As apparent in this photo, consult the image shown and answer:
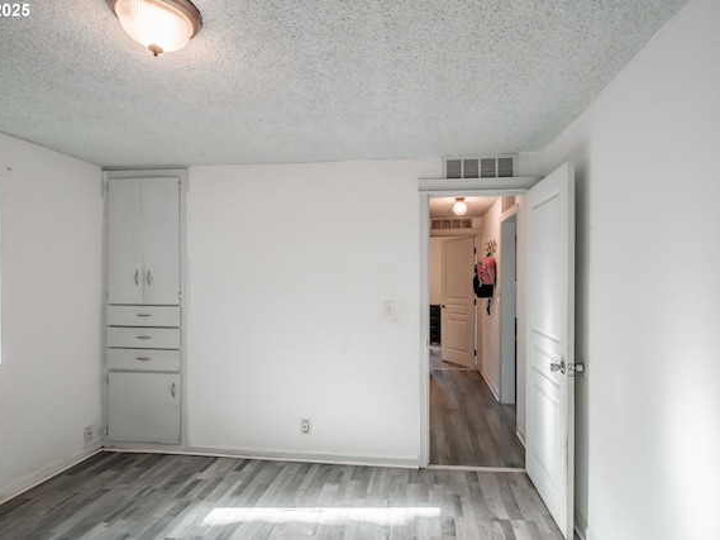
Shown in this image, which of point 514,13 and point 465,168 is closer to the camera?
point 514,13

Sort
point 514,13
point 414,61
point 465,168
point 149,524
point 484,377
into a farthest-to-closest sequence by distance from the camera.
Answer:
point 484,377 → point 465,168 → point 149,524 → point 414,61 → point 514,13

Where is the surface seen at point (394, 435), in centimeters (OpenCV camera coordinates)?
(28, 133, 320)

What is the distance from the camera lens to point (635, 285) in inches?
65.9

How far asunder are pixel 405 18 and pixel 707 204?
1.19 m

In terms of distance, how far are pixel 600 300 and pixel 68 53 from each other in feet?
8.86

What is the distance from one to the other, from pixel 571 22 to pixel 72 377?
399 centimetres

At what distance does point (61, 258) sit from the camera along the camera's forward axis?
10.5 ft

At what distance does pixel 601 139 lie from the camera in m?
2.01

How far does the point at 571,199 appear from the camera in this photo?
216cm

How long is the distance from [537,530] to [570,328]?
48.0 inches

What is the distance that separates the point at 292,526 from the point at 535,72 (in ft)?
9.13

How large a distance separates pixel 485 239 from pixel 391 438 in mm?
3563

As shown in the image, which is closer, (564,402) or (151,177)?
(564,402)

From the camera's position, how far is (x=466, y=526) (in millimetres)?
2355

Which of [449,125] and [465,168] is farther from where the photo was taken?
[465,168]

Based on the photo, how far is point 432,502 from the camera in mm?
2626

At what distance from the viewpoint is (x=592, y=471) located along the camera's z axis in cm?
208

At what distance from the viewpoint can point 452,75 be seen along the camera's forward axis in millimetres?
1839

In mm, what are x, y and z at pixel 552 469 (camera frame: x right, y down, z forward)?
(1188, 1233, 2417)

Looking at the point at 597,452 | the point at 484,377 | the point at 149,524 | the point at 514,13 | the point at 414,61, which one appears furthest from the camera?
the point at 484,377

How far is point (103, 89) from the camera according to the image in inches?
81.2

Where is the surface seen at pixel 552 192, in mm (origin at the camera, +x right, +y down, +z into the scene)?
(1185, -475, 2411)
